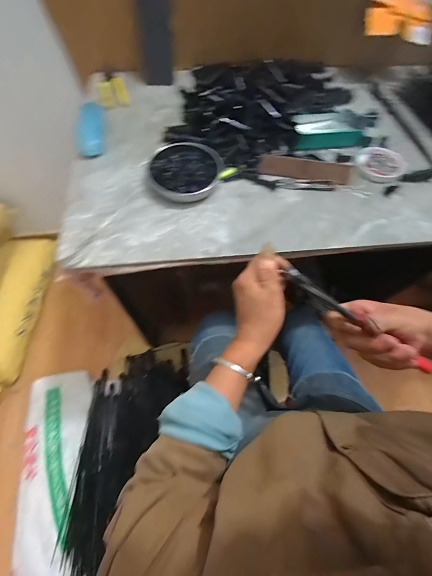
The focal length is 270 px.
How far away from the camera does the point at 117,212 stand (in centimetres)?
49.3

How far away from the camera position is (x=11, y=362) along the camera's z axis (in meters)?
1.04

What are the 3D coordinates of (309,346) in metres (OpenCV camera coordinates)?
(0.224, 0.140, 0.638)

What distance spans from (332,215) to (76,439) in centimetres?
115.4

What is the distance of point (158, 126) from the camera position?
63.9cm

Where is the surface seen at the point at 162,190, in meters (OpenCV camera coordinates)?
(-0.099, -0.180, 0.493)

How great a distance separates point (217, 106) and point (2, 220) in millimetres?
890

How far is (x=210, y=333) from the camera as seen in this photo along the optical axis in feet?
2.01

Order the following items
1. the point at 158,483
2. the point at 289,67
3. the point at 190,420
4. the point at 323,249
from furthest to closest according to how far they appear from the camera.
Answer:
the point at 289,67
the point at 323,249
the point at 190,420
the point at 158,483

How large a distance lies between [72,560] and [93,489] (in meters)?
0.20

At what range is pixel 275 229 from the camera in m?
0.48

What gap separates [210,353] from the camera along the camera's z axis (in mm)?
561

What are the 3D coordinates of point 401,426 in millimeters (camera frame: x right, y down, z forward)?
(196, 146, 280)

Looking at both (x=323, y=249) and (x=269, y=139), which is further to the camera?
(x=269, y=139)

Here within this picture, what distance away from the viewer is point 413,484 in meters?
0.20

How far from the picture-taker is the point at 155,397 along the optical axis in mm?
1009

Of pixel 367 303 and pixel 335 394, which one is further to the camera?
pixel 335 394

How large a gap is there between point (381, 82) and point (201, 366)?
3.069 ft

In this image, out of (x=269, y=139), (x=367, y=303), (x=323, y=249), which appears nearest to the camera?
(x=367, y=303)

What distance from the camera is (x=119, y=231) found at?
0.48 m

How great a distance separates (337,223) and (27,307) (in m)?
1.26

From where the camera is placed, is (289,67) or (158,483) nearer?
(158,483)

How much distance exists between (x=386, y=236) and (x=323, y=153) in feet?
0.77
